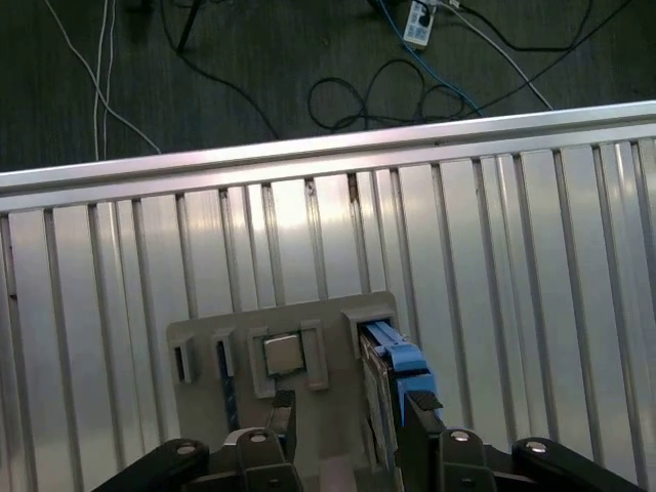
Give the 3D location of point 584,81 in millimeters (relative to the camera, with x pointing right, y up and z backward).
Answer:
(823, 538, -1277)

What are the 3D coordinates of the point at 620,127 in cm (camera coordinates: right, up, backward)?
(28.7, 12.0, -39.1)

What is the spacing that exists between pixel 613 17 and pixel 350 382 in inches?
60.90

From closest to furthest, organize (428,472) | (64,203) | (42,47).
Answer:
(428,472) → (64,203) → (42,47)

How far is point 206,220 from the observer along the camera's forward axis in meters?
0.375

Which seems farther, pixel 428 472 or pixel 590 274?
pixel 590 274

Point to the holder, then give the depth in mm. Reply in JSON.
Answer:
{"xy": [205, 338], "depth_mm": 360}

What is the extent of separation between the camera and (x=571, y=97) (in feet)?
4.179

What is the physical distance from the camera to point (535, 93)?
4.143 feet

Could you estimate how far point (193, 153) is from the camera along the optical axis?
0.375 meters

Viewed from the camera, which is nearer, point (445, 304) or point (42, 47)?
point (445, 304)

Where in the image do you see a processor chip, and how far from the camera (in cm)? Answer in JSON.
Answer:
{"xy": [284, 356], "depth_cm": 35.5}

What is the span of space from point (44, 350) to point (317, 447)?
262 mm

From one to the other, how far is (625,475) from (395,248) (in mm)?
306

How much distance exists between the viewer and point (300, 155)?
38.5 centimetres

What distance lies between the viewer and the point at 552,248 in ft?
1.267

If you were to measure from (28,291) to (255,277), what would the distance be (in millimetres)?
207

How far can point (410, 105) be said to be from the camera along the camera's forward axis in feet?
4.084

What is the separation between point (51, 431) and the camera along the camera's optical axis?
14.26 inches
